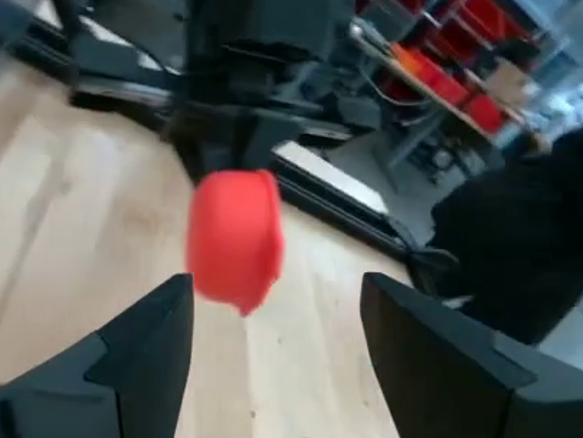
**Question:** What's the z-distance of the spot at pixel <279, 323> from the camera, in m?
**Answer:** About 0.426 m.

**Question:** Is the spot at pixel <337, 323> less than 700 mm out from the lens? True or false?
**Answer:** true

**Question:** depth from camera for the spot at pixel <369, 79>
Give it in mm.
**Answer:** The spot at pixel <369, 79> sits about 3715 mm away.

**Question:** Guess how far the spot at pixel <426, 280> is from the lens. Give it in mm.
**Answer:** It's 674 mm away.

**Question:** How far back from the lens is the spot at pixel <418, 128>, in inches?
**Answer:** It's about 144.8 in away.

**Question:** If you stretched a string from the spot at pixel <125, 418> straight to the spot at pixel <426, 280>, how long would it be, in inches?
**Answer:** Estimated: 25.7 in.

